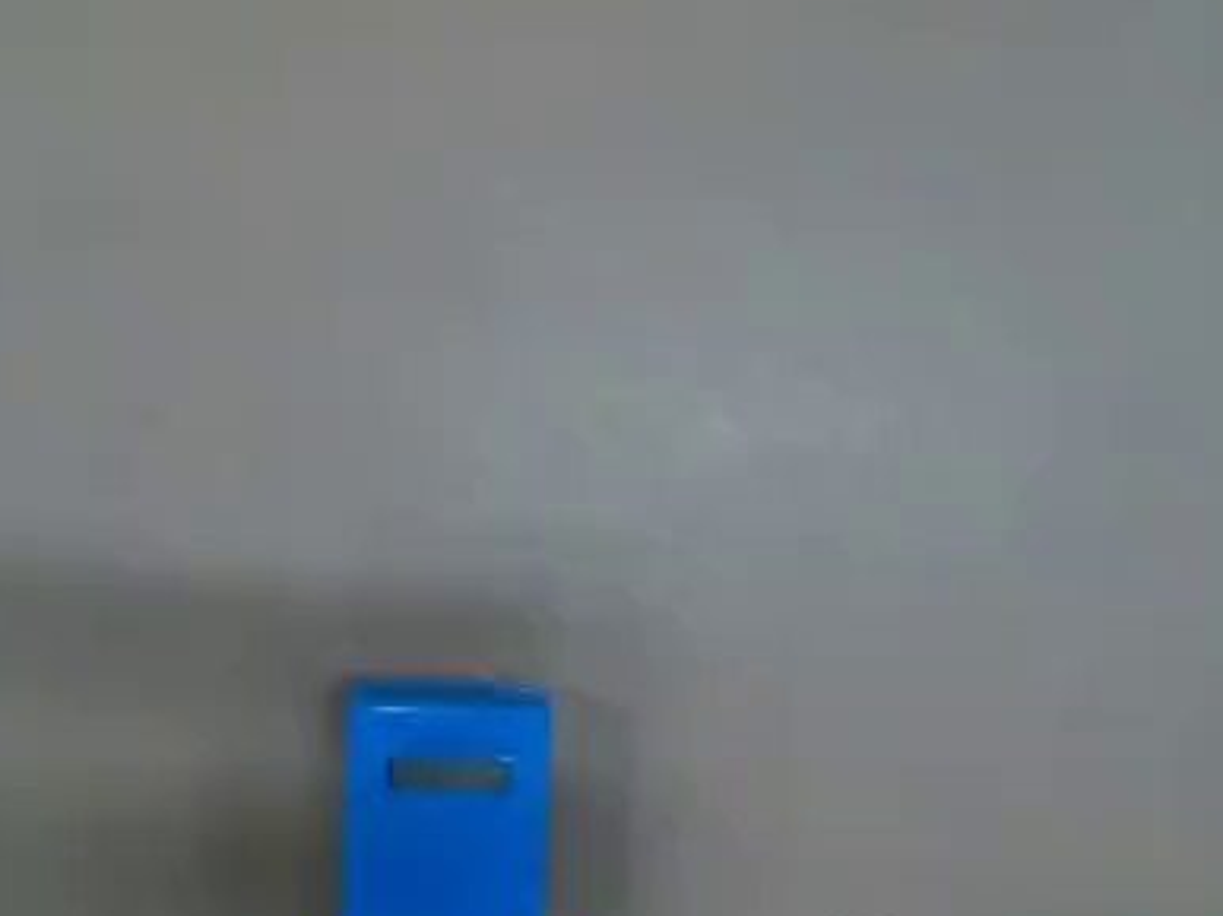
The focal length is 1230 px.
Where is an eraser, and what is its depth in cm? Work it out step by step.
Position in the image: (441, 892)
Endpoints: (341, 895), (547, 901)
Size in the image = √((547 − 341)² + (901 − 895)²) = 206 px
Actual size ≈ 5.2 cm
Depth = focal length × actual size / size in the image = 1230 × 5.2 / 206 = 31.0 cm
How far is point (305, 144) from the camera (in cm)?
34.0
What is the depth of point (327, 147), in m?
0.340
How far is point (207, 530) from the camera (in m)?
0.340
